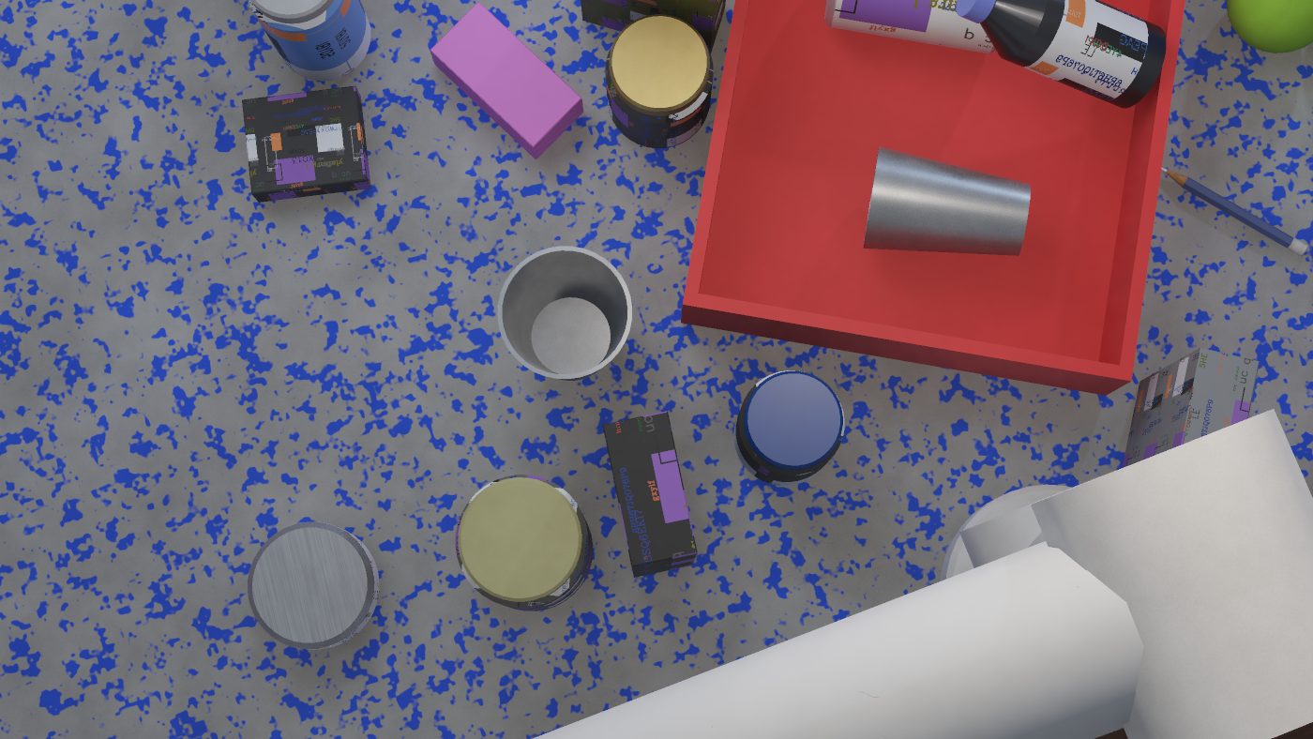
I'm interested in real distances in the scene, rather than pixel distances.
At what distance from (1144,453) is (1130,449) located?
46 mm

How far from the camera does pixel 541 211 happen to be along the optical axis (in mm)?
1418

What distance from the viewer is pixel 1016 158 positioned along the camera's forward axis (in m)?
1.422

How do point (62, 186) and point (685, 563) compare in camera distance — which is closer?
point (685, 563)

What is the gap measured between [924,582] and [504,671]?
0.964 feet

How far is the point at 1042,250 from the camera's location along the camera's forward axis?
1413 mm

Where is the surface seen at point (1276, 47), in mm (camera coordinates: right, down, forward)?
(430, -223, 1397)

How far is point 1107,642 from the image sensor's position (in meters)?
0.804

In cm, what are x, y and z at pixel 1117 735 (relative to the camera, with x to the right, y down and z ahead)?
(48.0, 38.1, 209.8)

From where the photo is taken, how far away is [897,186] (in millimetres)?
1343

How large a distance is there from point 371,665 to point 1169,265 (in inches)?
24.38

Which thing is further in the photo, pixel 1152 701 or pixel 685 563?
pixel 685 563

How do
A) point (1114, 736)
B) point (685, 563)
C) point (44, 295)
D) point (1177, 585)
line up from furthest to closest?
point (1114, 736)
point (44, 295)
point (685, 563)
point (1177, 585)

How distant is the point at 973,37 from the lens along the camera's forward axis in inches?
54.52

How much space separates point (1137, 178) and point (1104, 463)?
19.7 centimetres

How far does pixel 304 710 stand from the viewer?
1370 millimetres

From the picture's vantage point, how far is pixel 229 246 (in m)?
1.414
